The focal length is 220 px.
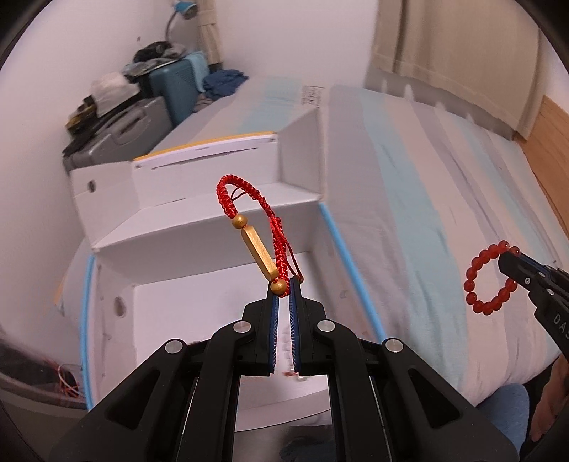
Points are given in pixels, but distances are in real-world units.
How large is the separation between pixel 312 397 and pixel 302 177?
33.5 centimetres

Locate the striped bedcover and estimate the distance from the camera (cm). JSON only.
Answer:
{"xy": [408, 213], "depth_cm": 43.9}

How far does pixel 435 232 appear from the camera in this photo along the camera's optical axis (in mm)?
401

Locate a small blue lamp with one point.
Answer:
(183, 11)

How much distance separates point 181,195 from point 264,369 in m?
0.469

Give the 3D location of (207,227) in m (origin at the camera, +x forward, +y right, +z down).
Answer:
(0.268, -0.097, -0.007)

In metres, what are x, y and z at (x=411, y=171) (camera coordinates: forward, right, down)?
(0.552, 0.384, -0.183)

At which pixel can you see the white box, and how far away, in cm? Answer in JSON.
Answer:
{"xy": [199, 227], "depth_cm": 26.4}

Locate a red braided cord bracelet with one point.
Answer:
(248, 227)

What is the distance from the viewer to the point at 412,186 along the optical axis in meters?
0.505

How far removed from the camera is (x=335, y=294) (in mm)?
287

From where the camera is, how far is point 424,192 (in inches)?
19.48

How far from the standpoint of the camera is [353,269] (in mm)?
225

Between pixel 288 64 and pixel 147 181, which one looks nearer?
pixel 147 181

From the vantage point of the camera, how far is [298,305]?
93 millimetres

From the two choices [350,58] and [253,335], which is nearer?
[253,335]

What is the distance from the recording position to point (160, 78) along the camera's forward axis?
640 mm

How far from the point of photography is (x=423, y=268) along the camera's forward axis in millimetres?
350

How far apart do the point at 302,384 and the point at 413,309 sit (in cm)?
21.7

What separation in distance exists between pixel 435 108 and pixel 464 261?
1.059 m

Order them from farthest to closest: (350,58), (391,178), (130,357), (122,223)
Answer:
(350,58)
(391,178)
(122,223)
(130,357)
